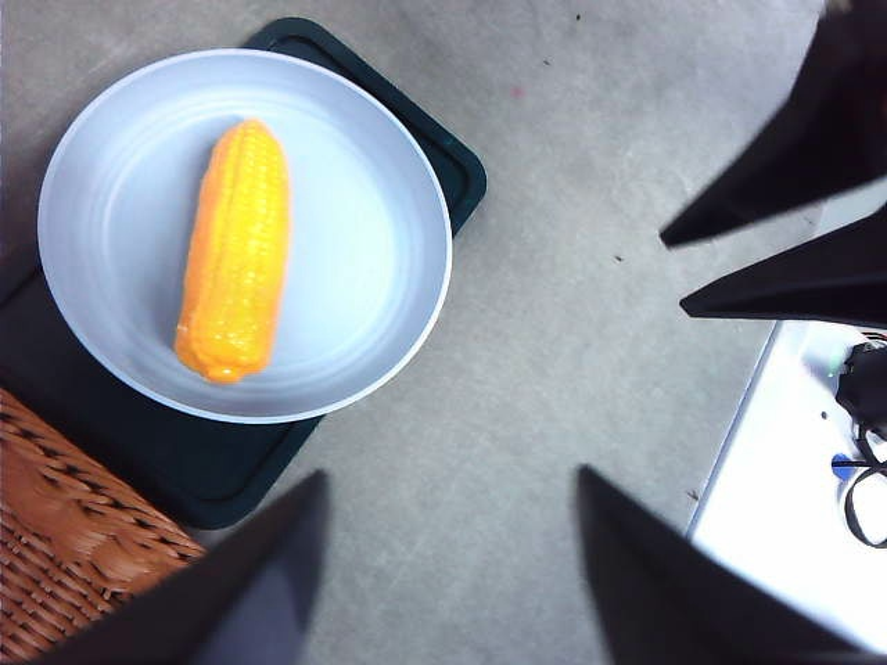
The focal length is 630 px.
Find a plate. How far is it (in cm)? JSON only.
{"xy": [370, 245], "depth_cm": 37.4}
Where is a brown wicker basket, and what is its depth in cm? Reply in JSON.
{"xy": [88, 543], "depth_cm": 26.9}
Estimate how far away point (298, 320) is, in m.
0.35
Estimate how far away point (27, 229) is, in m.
0.32
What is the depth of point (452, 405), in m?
0.37
